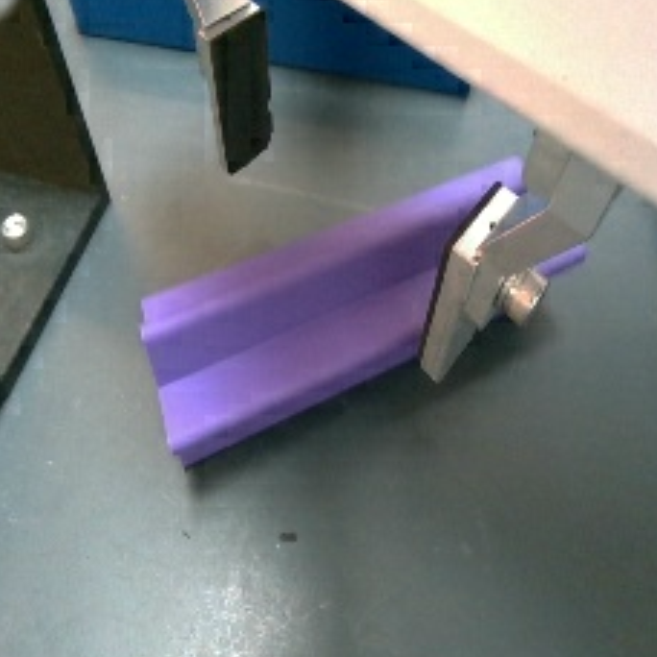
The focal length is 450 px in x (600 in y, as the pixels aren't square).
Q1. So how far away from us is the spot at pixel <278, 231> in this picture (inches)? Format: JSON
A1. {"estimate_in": 7.7}

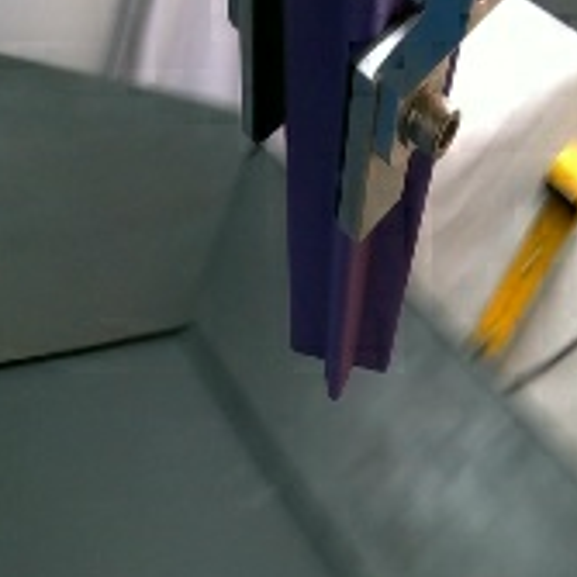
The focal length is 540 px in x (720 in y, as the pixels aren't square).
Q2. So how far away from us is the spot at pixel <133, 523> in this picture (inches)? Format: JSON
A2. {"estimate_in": 16.9}

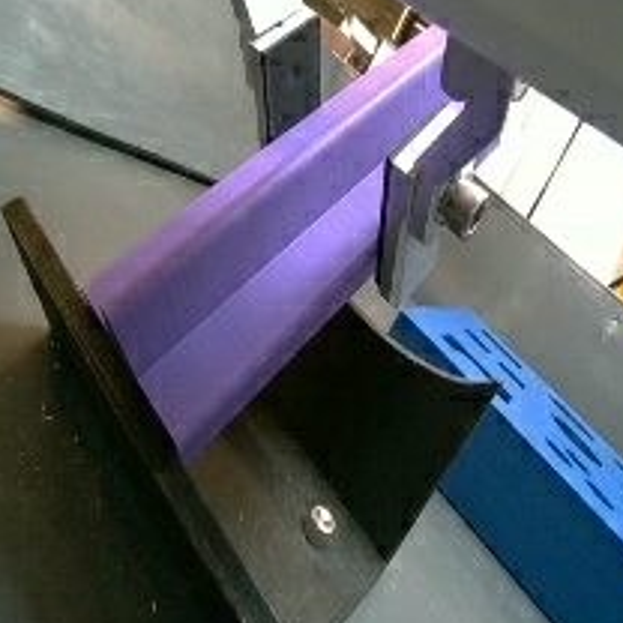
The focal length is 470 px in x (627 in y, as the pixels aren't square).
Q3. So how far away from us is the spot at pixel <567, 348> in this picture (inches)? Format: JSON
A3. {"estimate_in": 20.8}

